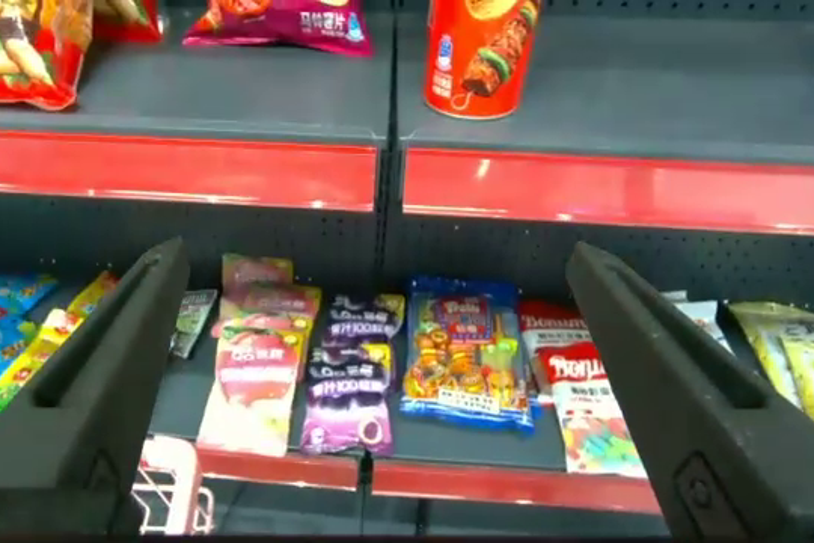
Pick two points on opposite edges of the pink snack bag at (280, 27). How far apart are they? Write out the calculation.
True size: about 15.4 cm
Edges: (192, 27), (365, 27)
Size in the image = 365 - 192 = 173 px
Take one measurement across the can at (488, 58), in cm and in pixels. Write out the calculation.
True size: about 6.2 cm
Edges: (429, 54), (528, 61)
Size in the image = sqrt((528 - 429)^2 + (61 - 54)^2) = 99 px
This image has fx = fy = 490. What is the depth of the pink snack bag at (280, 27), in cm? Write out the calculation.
Depth = focal length * true size / size in the image = 490 * 15.4 / 173 = 43.6 cm
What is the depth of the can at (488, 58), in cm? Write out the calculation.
Depth = focal length * true size / size in the image = 490 * 6.2 / 99 = 30.7 cm
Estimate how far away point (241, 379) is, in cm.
62.5
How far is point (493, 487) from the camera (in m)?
0.581
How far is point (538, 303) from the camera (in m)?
0.752
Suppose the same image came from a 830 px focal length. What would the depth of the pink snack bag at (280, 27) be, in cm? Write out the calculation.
Depth = focal length * true size / size in the image = 830 * 15.4 / 173 = 73.9 cm
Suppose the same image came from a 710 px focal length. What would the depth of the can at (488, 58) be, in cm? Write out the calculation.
Depth = focal length * true size / size in the image = 710 * 6.2 / 99 = 44.5 cm
